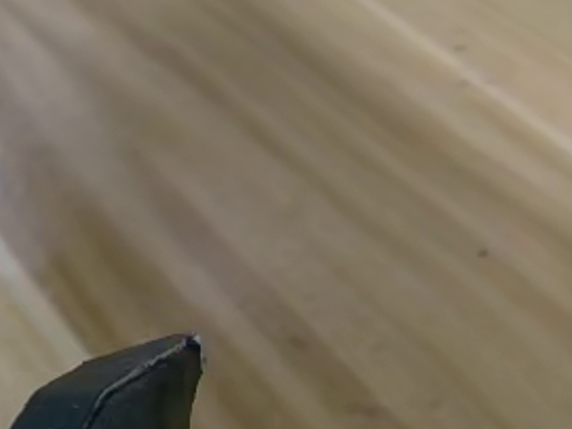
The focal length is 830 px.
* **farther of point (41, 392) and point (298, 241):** Point (298, 241)
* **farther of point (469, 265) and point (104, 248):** Point (104, 248)
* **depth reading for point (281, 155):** 10 inches
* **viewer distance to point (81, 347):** 9 inches
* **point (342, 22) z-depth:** 10 inches
